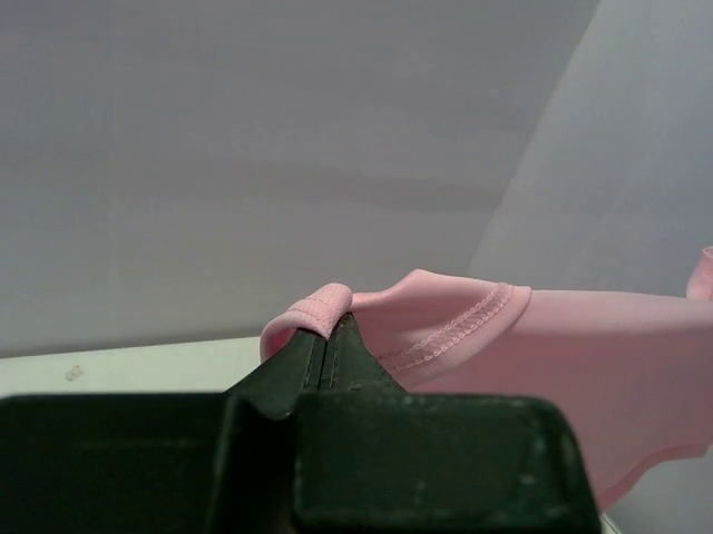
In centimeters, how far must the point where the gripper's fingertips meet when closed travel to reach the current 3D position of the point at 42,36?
58.5

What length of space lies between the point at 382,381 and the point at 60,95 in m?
0.644

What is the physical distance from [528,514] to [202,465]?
2.4cm

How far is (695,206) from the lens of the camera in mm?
713

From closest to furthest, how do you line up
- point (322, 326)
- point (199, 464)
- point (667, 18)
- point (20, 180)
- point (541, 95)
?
point (199, 464) → point (322, 326) → point (20, 180) → point (667, 18) → point (541, 95)

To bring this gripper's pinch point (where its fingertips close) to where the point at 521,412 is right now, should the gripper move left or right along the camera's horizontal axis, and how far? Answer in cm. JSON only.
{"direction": "right", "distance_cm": 1.9}

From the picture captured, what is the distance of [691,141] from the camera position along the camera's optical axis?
0.718 meters

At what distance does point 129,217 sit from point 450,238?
69.6 cm

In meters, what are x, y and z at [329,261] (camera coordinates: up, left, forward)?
(0.019, 0.039, 0.919)

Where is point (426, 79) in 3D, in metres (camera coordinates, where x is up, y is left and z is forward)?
(0.341, -0.139, 0.773)

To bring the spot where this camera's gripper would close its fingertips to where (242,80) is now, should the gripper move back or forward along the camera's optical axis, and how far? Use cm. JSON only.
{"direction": "forward", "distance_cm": 48.9}

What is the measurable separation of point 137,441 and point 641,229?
36.82 inches

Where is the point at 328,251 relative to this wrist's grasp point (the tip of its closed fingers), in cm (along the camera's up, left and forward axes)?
(5.6, 3.6, 75.3)

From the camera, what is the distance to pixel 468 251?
111.2 cm

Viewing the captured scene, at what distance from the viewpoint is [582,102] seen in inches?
34.43

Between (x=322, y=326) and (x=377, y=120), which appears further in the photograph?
(x=377, y=120)

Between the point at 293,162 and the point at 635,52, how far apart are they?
0.655 metres

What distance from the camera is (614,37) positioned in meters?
0.820

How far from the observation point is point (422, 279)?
0.158 m

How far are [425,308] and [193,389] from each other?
70.5cm

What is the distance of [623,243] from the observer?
0.810 metres

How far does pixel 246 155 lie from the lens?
706 millimetres

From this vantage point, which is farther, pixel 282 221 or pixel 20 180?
pixel 282 221

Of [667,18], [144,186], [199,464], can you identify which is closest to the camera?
[199,464]

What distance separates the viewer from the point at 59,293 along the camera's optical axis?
2.288 feet

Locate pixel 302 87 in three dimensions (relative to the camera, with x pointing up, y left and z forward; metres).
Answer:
(0.289, 0.071, 0.683)

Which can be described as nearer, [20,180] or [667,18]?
[20,180]
